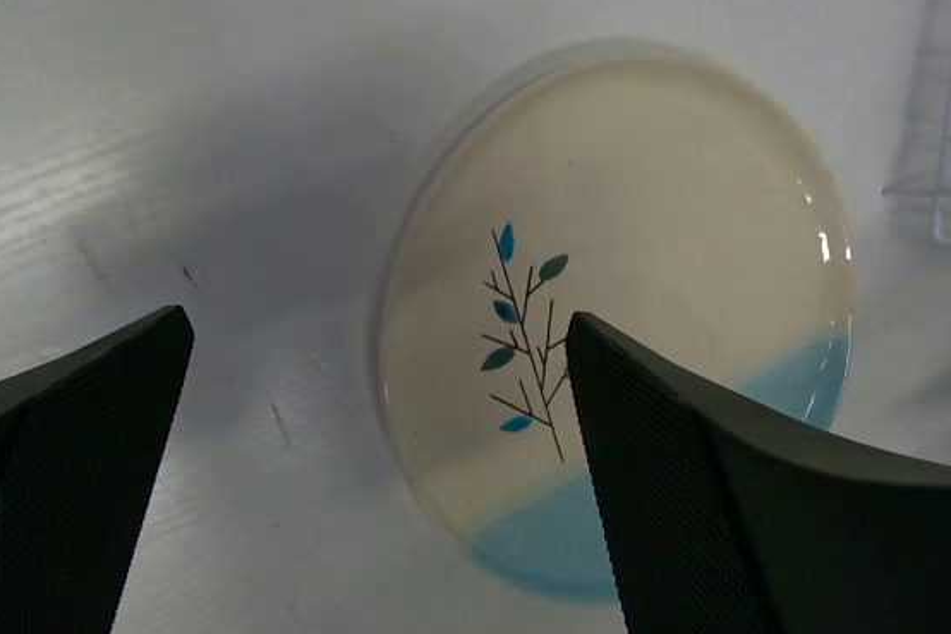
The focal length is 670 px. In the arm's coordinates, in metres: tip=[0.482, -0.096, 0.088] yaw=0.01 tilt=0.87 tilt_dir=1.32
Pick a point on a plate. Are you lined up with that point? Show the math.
Plate: pixel (637, 191)
Spot straight below the gripper: (317, 285)
Gap right in the picture ≈ 0.118 m
Gap up in the picture ≈ 0.033 m
Picture right, in the arm's axes = (cos(yaw), sin(yaw)) = (cos(0.01), sin(0.01)) = (1.000, 0.010)
Picture up, in the arm's axes = (-sin(yaw), cos(yaw)) = (-0.010, 1.000)
Move = gap right × picture right + gap up × picture up = 0.118 × (1.000, 0.010) + 0.033 × (-0.010, 1.000) = (0.118, 0.034) m
New position = tip + move = (0.482, -0.096) + (0.118, 0.034) = (0.600, -0.062) m
Distance to move = √(0.118² + 0.034²) = 0.123 m
Lined up (within 0.02 m)? 0.123 ≥ 0.02, so no
